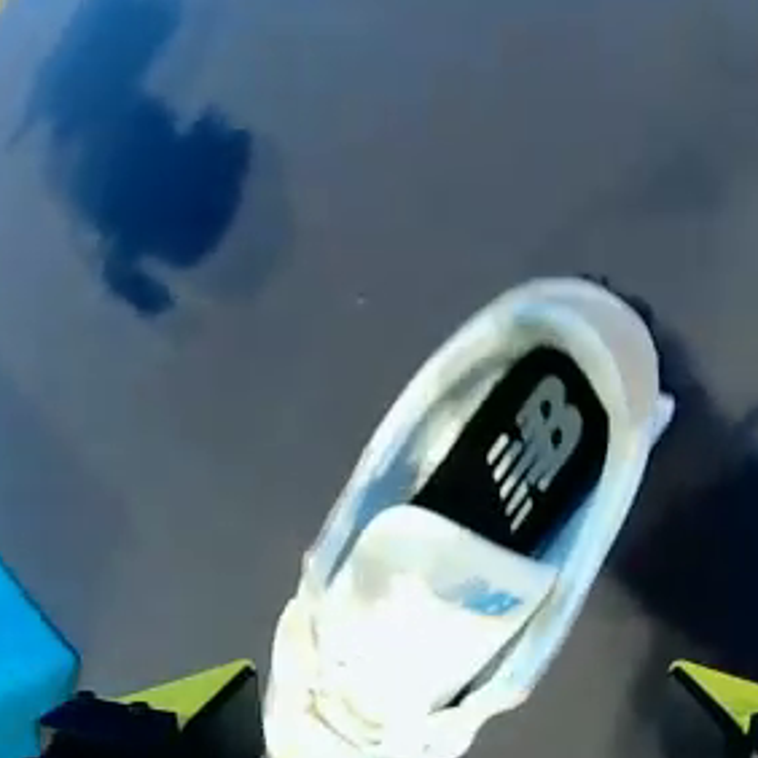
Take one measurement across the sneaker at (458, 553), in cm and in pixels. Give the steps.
Real size: about 8.9 cm
Endpoints: (343, 490), (574, 617)
Size in pixels = sqrt((574 - 343)^2 + (617 - 490)^2) = 264 px
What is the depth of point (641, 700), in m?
0.27
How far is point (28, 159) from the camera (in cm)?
34.1
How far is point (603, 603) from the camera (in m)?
0.27
